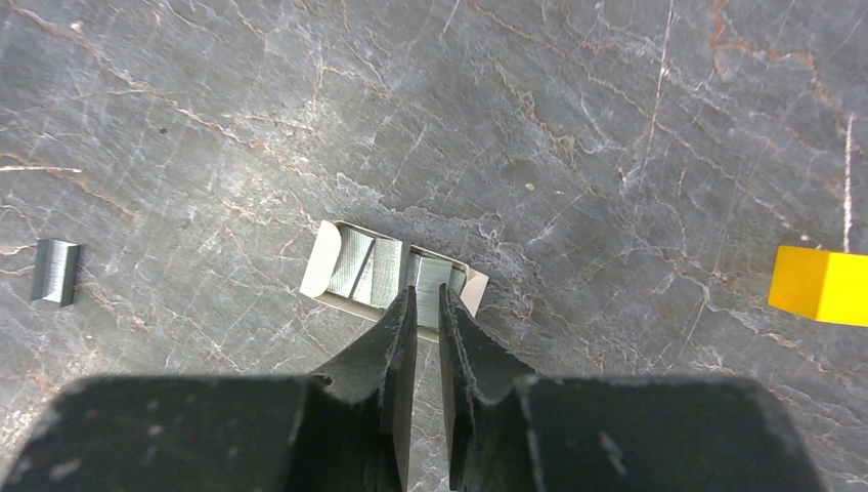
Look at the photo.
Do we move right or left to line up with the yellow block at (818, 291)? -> right
